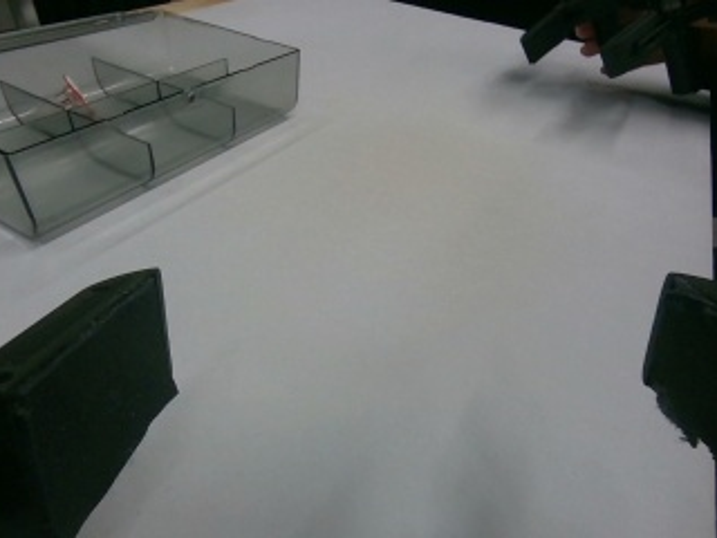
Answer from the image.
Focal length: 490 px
- Camera distance of the spot at pixel (462,444), in centimeters? Digits only.
= 15.6
- Guess how far the spot at pixel (653,34) is from the lens. (Unit: centimeters) Digits only.
= 31.8
- Can you tell if the spot at pixel (265,104) is closer to the camera than the spot at pixel (702,48)? True or false?
= True.
- What distance separates the spot at pixel (579,281) from the camera, in centimeters? Digits only.
= 22.6
